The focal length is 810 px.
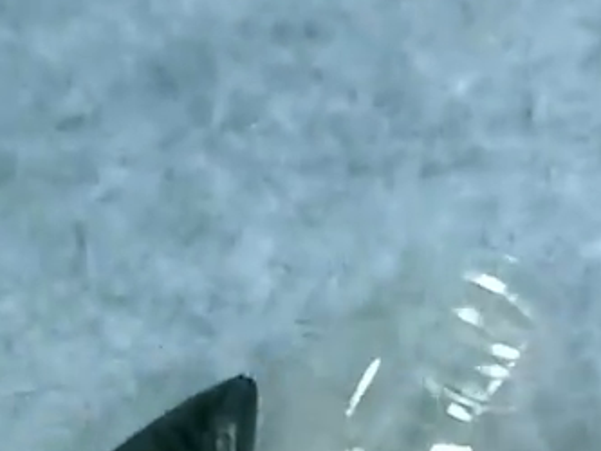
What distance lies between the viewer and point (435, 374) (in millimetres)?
139

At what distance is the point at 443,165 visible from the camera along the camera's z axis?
0.399 feet

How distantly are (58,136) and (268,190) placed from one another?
0.106ft

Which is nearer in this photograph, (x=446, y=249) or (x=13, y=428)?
(x=446, y=249)

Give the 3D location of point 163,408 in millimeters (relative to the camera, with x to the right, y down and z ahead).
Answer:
(-25, 33, 147)

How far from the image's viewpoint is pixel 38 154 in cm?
12.6

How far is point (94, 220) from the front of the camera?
5.13 inches

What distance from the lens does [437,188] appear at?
123 millimetres

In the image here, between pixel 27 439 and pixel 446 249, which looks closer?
pixel 446 249

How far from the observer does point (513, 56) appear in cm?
11.3

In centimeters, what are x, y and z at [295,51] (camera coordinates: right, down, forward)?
(-0.1, -2.5, 11.6)

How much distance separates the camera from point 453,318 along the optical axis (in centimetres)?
13.3

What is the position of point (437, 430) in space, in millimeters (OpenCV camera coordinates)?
(25, 37, 144)

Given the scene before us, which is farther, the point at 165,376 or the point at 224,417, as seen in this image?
the point at 165,376

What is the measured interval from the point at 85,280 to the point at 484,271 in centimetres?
6.5

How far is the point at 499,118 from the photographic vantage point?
0.12 m

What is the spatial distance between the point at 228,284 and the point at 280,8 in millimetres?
46

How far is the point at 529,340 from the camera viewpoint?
0.439 ft

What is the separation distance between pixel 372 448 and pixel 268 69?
0.237 ft

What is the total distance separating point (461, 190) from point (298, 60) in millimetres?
31

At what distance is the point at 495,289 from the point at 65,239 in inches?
2.74
